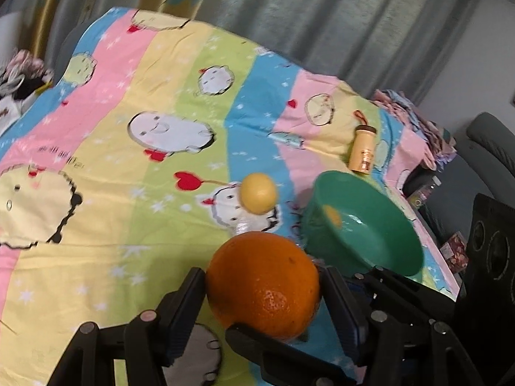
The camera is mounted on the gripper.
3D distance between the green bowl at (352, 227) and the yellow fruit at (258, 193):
20 centimetres
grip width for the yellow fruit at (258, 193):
5 centimetres
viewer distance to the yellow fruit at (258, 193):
29 centimetres
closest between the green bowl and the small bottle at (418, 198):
The green bowl
